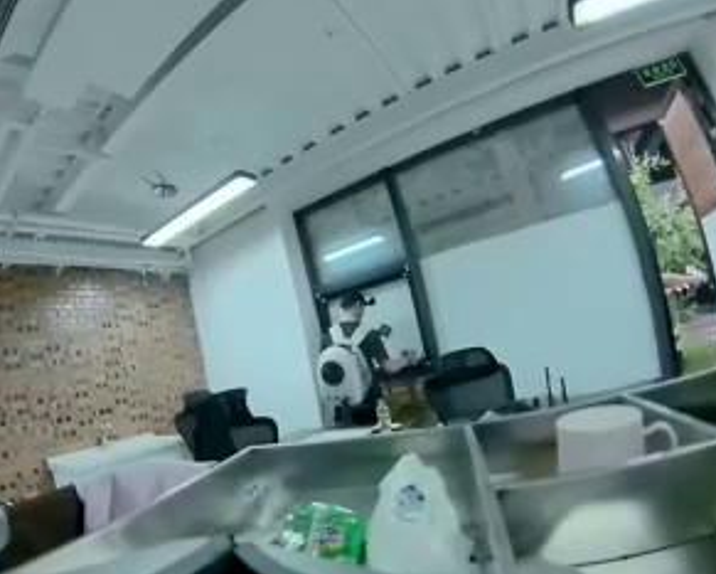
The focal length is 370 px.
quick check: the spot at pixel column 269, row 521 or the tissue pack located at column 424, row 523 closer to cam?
tissue pack located at column 424, row 523
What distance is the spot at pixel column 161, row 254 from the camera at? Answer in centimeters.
350.3
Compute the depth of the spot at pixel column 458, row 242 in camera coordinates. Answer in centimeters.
305.2
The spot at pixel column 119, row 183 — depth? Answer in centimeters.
260.4
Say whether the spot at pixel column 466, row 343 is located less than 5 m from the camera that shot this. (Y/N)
Y
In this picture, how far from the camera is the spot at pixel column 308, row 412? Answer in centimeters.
305.4
